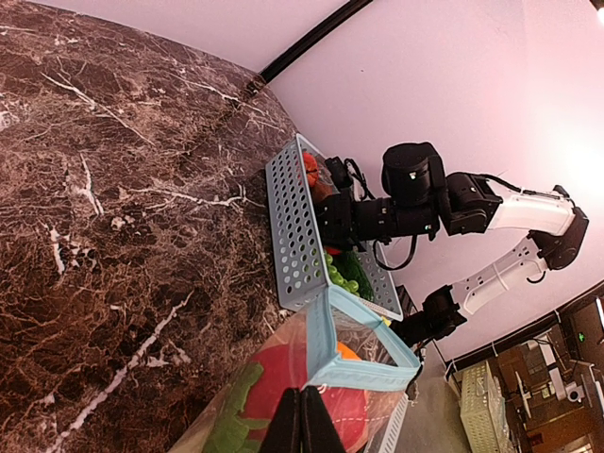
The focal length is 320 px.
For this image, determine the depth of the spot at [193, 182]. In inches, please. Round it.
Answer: I'd estimate 15 inches.
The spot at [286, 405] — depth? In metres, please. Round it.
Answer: 0.08 metres or so.
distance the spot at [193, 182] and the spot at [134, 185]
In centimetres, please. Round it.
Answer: approx 9 centimetres
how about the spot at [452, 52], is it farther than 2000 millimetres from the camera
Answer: no
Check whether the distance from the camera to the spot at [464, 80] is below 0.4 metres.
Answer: no
